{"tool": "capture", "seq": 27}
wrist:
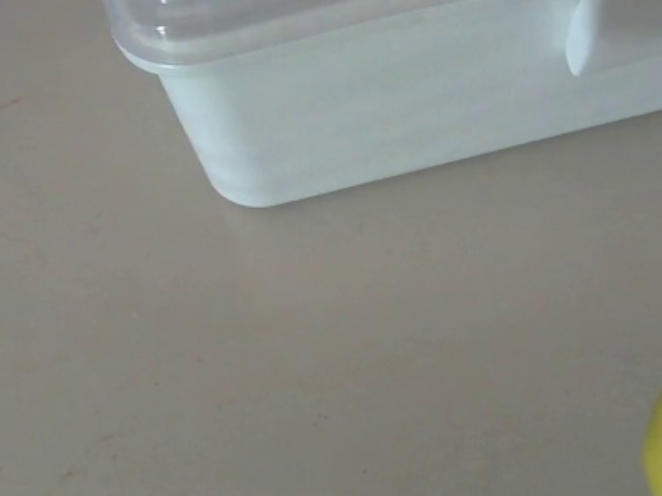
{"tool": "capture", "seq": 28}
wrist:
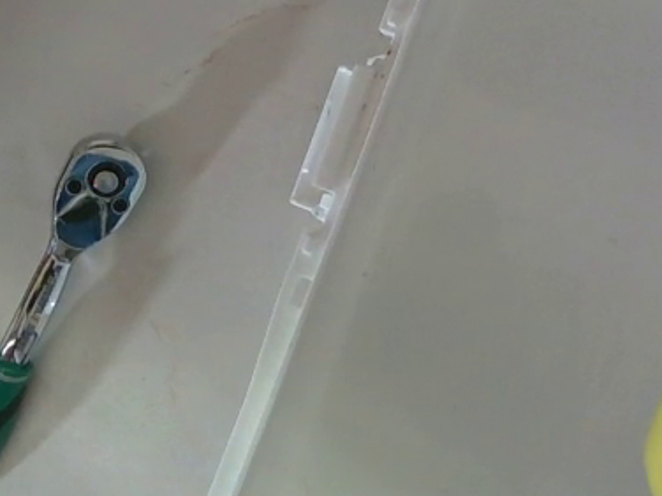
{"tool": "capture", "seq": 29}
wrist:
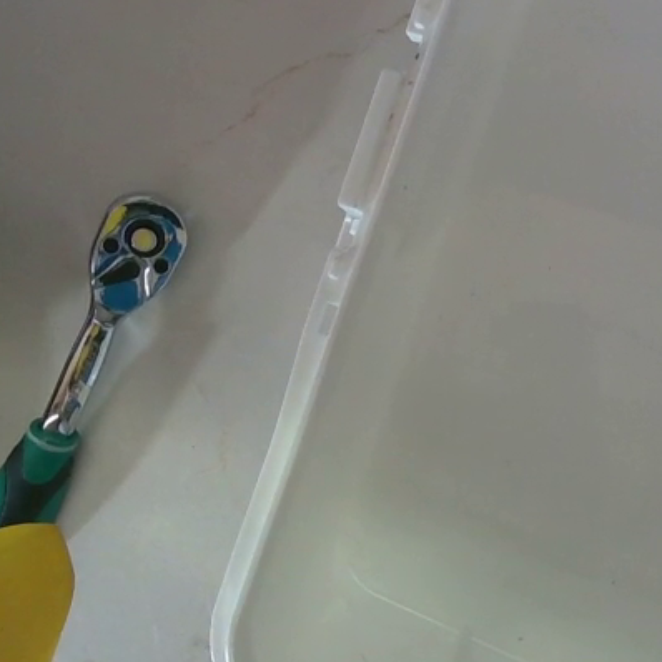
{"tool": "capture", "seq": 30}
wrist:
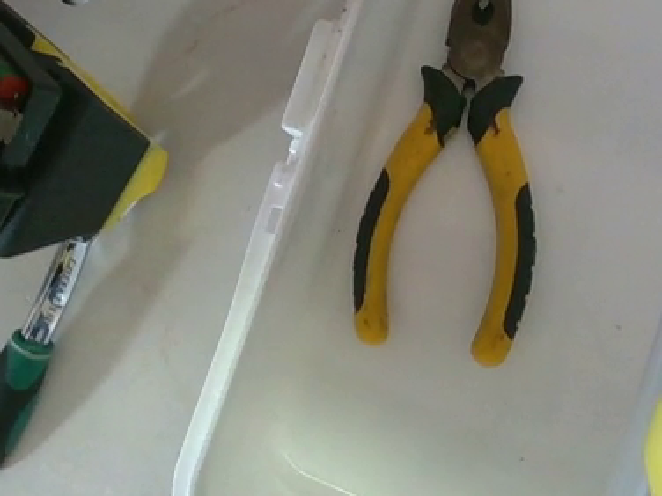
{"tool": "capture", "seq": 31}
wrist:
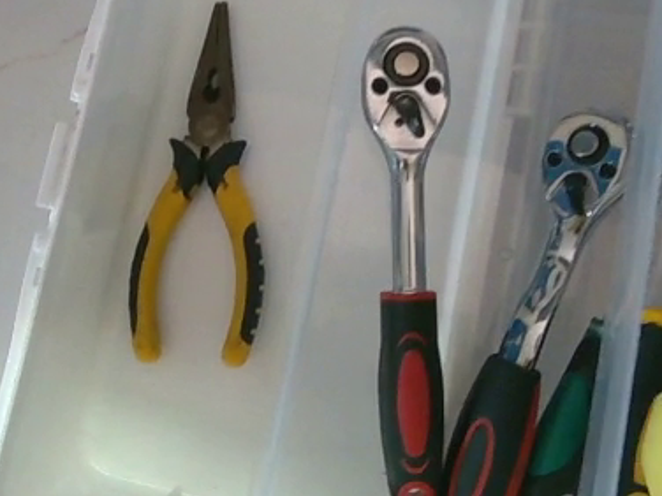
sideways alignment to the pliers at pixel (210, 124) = 4.0 centimeters left.
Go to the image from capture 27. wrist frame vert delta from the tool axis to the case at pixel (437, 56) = 2.2 centimeters up.
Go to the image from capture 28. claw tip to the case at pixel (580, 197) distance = 15.1 centimeters.
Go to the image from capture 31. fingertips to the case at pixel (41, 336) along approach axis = 12.7 centimeters.
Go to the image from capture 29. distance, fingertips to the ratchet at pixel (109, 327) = 16.6 centimeters.
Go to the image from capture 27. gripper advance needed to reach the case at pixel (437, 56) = 9.9 centimeters.
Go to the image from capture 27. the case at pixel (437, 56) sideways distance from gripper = 3.4 centimeters right.
